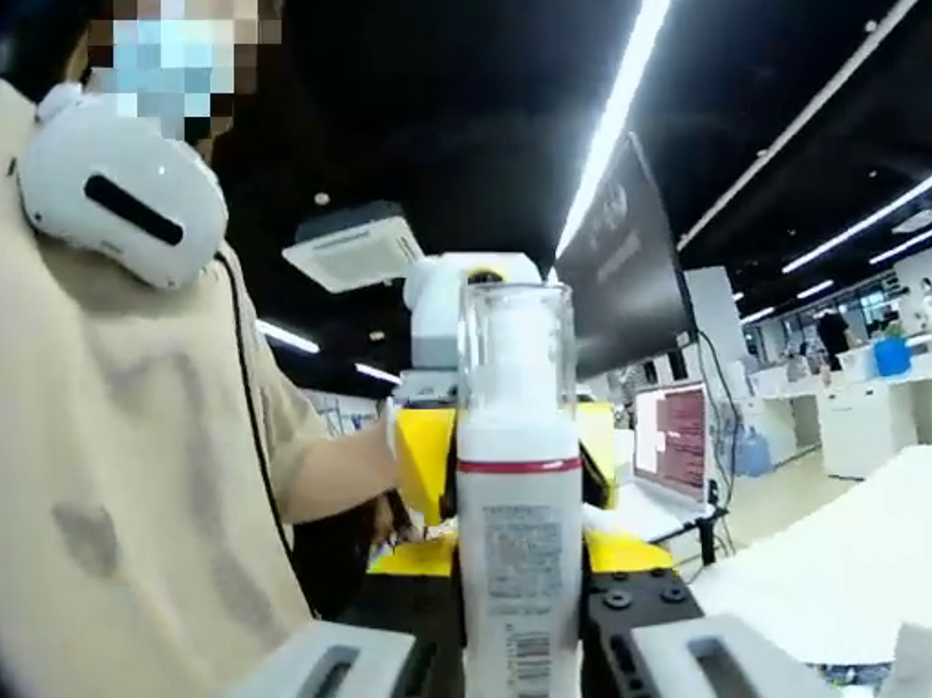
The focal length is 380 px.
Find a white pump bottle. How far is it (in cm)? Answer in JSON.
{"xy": [518, 569], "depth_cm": 8.0}
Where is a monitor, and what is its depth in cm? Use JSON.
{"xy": [673, 441], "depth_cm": 73.0}
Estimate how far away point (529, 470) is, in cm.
8.4
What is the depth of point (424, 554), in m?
0.090
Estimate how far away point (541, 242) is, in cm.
333.8
